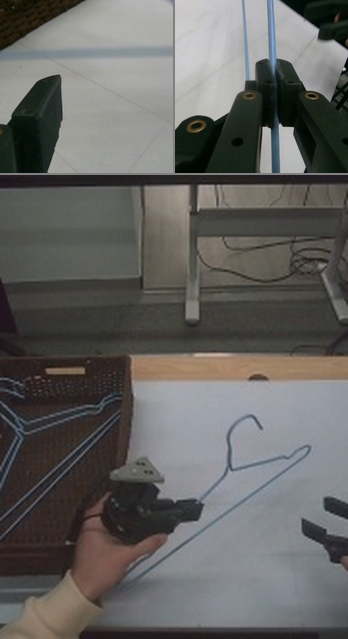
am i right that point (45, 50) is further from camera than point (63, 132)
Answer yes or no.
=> yes
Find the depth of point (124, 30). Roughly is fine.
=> 35 cm
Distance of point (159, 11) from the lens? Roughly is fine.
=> 37 cm
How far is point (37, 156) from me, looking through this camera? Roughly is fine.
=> 7 cm
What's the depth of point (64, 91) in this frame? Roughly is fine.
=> 27 cm
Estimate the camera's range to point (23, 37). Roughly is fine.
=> 39 cm
